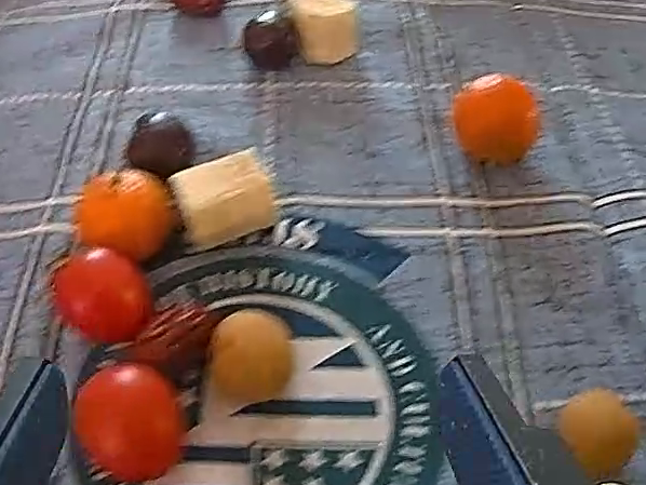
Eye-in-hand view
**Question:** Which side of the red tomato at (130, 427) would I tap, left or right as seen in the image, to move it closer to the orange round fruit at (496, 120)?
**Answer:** left

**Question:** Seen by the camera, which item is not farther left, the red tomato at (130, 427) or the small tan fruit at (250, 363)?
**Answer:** the small tan fruit

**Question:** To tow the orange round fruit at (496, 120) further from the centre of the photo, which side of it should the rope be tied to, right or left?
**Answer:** right

